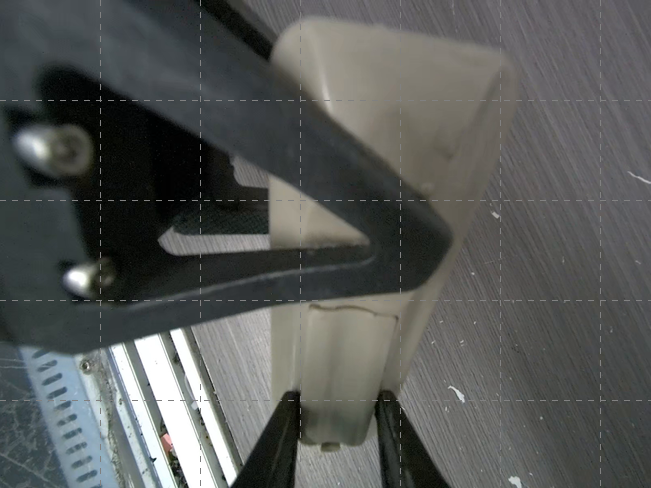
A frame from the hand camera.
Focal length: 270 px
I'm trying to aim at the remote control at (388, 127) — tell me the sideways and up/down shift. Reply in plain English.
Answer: Shift 10 mm right and 83 mm up.
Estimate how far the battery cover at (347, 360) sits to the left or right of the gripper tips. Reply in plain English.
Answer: 3 mm right or so.
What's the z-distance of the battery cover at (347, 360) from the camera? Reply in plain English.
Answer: 77 mm from the camera.
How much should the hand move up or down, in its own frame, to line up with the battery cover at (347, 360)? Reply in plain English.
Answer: You need 26 mm up.
